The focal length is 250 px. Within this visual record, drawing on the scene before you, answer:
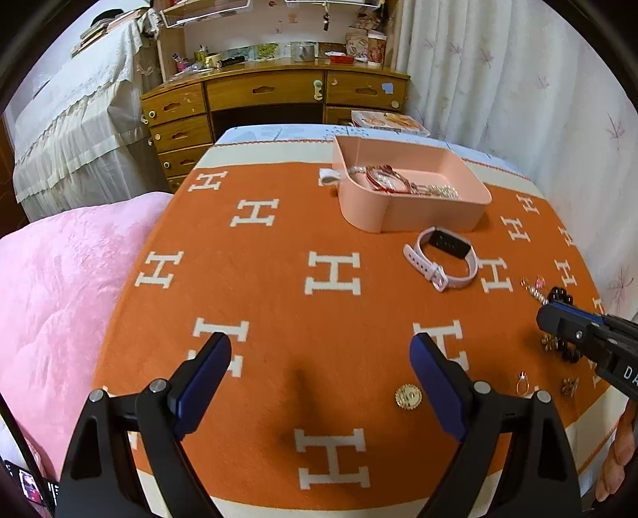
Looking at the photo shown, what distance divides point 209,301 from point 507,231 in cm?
36.3

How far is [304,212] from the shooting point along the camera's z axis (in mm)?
257

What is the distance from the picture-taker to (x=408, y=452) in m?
0.124

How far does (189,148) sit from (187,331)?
3.681 feet

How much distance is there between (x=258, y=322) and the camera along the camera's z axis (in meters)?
0.183

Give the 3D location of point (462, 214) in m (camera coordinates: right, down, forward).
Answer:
(0.156, -0.059, 0.226)

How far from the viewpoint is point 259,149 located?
347 millimetres

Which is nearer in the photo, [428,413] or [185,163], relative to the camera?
[428,413]

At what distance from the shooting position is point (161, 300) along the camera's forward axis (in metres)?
0.191

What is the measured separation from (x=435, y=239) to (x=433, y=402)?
7.18 inches

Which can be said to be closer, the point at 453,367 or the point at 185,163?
the point at 453,367

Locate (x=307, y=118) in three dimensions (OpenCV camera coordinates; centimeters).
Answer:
(-4.7, -68.6, 95.7)

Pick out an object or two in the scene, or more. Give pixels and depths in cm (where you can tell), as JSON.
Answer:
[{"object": "pink quilt", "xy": [60, 299]}, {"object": "white curtain", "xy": [518, 100]}, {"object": "ring", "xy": [522, 383]}, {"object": "gold round brooch", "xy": [408, 397], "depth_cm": 14.8}, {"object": "orange H-pattern blanket", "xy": [279, 319], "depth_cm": 18.5}, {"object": "pale pink watch", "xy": [441, 255], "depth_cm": 22.6}]

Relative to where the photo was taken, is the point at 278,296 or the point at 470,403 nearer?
the point at 470,403

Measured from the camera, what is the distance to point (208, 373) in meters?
0.086

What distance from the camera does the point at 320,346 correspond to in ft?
0.568

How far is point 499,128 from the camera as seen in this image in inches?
16.54

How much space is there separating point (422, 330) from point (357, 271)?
0.075 metres
